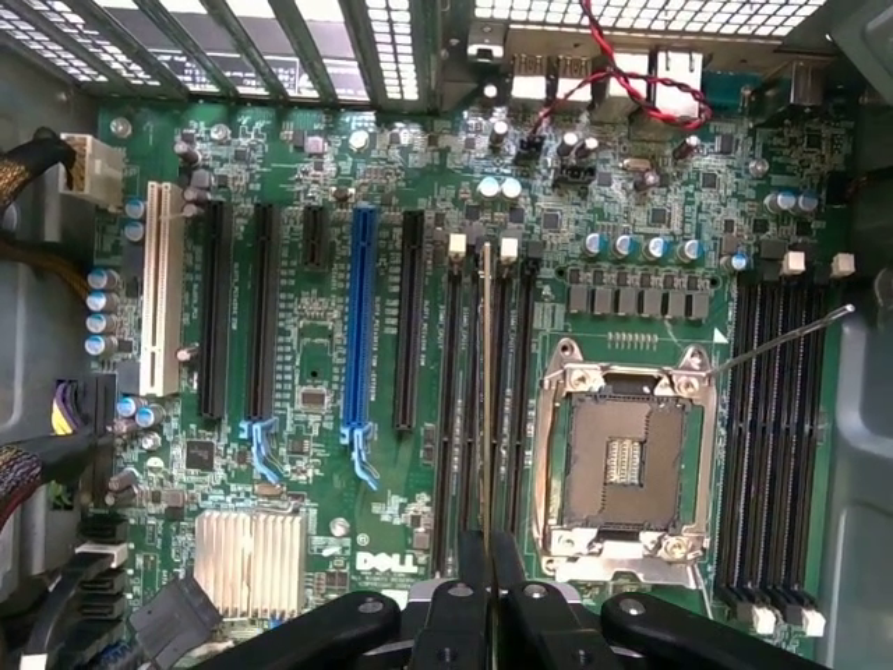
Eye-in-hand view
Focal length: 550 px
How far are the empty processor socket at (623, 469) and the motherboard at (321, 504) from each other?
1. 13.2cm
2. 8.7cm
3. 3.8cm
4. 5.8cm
1
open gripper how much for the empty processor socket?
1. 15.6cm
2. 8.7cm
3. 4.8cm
3
